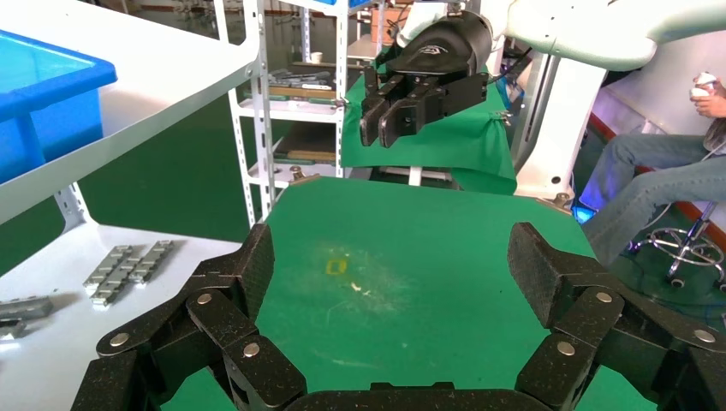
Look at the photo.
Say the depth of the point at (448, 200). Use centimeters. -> 76.5
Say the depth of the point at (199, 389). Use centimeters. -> 40.5
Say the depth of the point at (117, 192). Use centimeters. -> 224.1
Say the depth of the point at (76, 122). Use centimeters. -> 29.0
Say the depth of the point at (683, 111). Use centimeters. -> 254.6
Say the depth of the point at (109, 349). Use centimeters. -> 8.9
